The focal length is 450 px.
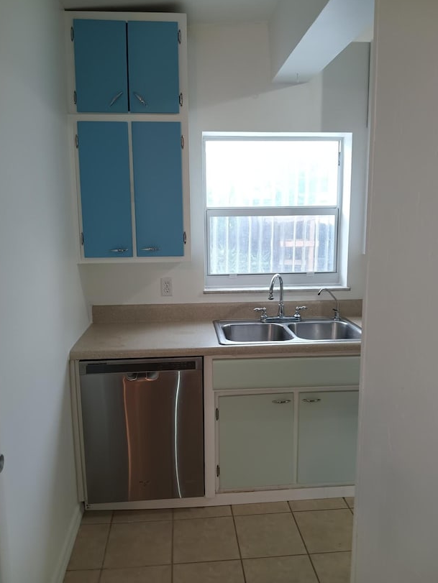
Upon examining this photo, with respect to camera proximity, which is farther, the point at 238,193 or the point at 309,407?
the point at 238,193

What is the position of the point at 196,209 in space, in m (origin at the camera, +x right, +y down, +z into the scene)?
(-0.14, -0.50, 2.74)

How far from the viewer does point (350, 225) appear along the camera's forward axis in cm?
284

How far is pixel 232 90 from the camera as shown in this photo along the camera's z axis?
2.64 meters

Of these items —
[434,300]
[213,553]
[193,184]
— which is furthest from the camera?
[193,184]

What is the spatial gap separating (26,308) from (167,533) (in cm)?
138

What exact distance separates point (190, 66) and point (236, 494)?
7.93 ft

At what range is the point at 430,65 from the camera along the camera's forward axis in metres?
0.94

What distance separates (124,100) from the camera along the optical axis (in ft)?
7.58

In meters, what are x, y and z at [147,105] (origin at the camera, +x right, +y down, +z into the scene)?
(-0.37, -0.96, 2.32)

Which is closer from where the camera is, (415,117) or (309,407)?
(415,117)

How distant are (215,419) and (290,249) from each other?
1.21 metres

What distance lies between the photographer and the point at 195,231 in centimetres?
278

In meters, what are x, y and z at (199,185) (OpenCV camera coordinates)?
(-0.12, -0.64, 2.73)

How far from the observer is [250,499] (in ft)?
8.06

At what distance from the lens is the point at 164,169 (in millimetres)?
2397

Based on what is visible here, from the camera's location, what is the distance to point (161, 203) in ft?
7.96

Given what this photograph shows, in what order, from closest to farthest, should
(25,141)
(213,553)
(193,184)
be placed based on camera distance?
(25,141), (213,553), (193,184)

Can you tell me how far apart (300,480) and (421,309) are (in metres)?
1.75

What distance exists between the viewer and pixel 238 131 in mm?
2691

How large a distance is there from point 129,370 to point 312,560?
3.99ft

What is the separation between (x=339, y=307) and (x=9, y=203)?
6.78 feet

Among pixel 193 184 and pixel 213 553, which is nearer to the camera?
pixel 213 553
